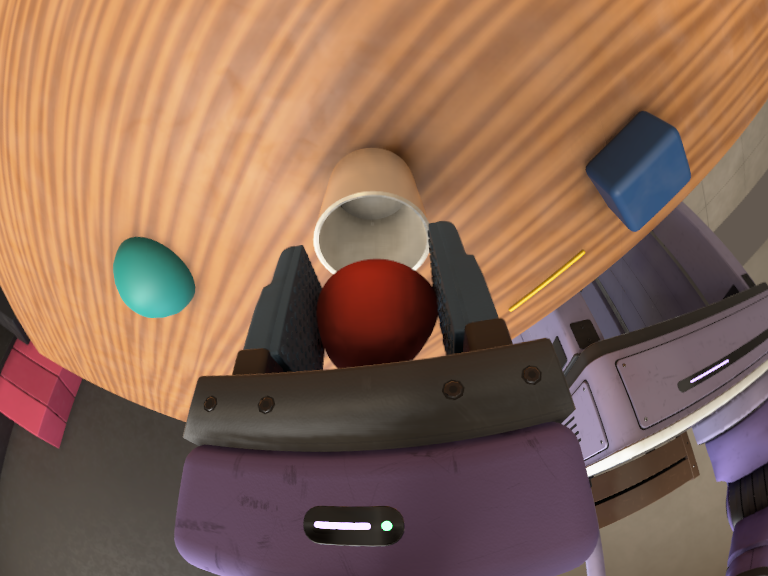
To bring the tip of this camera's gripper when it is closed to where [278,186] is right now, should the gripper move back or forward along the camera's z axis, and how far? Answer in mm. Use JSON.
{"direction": "forward", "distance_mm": 88}

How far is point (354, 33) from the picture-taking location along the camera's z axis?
0.141 metres

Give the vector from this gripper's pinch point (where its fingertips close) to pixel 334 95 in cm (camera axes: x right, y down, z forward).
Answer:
(-2.8, -11.9, 4.1)

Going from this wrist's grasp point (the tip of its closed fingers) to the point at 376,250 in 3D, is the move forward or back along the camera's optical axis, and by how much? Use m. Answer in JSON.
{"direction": "forward", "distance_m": 0.084}

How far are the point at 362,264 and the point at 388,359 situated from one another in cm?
3.7

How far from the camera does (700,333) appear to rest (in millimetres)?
254

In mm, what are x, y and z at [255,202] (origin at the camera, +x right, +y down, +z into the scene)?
(-105, -70, 227)

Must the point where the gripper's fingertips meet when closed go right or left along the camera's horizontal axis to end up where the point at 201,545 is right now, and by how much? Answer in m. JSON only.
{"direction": "left", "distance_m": 0.035}

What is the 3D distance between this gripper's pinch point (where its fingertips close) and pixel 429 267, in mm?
166

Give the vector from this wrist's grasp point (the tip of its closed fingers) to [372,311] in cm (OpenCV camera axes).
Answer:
(0.1, 1.7, -2.7)

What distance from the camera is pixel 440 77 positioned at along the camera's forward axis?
16.4cm

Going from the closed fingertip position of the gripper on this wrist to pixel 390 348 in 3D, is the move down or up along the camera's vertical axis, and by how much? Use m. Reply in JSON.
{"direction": "down", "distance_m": 0.030}

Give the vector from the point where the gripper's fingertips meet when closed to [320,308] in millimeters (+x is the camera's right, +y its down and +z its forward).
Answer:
(-20, 17, -14)

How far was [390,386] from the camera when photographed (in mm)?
64

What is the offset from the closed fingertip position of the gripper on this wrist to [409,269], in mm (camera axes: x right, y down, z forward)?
(15, 2, -12)

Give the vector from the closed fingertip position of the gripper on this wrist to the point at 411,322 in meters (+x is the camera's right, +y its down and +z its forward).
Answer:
(0.015, 0.021, -0.024)

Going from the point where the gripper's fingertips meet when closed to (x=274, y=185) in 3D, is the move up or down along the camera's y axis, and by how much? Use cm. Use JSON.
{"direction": "up", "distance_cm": 7.1}

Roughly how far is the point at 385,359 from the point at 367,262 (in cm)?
3.8

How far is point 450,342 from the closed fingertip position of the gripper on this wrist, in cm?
5.6

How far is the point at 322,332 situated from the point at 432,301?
4.4cm
